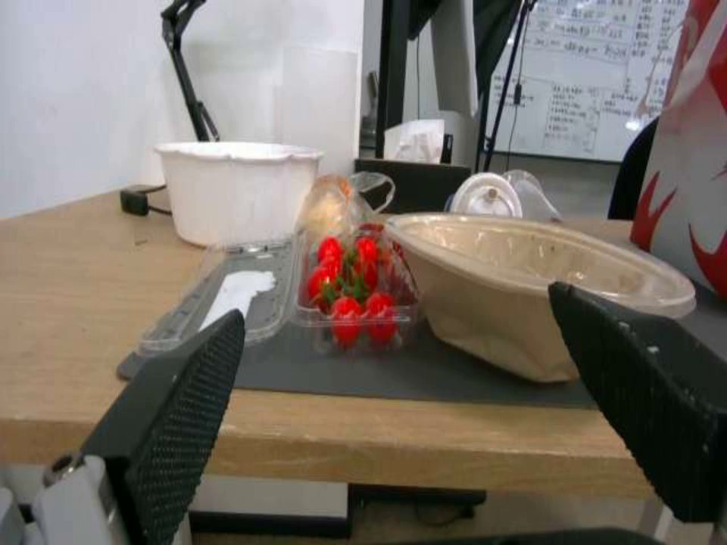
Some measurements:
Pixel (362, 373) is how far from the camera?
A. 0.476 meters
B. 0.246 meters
B
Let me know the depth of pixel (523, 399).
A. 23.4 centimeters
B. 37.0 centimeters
A
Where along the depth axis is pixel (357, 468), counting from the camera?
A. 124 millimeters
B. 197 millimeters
B
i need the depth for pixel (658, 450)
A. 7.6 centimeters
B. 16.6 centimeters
A
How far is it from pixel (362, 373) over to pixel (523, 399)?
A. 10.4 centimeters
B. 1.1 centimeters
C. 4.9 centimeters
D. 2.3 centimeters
A
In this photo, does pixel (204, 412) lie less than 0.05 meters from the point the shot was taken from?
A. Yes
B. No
B
